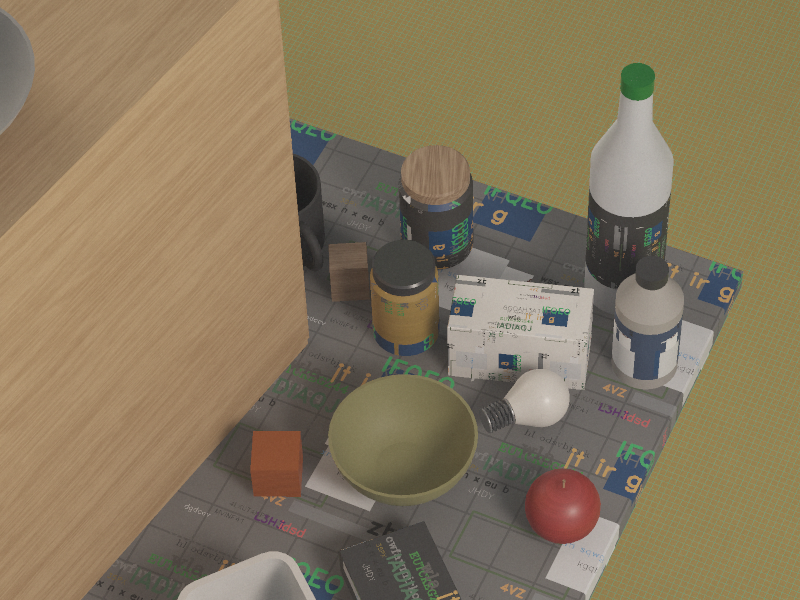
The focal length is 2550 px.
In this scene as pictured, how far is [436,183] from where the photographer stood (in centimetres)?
242.3

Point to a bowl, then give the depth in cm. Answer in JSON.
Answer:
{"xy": [403, 439], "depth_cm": 237.8}

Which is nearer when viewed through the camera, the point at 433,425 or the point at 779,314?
the point at 433,425

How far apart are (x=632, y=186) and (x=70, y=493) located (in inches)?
22.76

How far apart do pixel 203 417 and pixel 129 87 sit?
1.470 feet

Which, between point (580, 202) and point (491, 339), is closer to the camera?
point (491, 339)

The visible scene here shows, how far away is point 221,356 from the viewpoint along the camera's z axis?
2303mm

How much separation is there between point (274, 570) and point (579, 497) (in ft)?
0.913

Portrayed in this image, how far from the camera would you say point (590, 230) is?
240.1 centimetres

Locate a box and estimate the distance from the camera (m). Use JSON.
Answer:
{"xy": [519, 330], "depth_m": 2.361}

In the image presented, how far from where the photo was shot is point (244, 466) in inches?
93.28

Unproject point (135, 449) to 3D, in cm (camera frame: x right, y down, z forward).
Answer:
(-23.2, 13.1, 224.0)

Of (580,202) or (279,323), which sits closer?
(279,323)

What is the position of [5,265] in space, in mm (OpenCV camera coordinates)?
(-296, -26, 1910)

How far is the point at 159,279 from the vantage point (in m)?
2.132

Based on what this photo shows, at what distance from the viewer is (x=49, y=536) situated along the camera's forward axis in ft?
7.140

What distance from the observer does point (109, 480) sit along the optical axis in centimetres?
222.5

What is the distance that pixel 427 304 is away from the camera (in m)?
2.384

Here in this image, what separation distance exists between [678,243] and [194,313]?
1314 mm
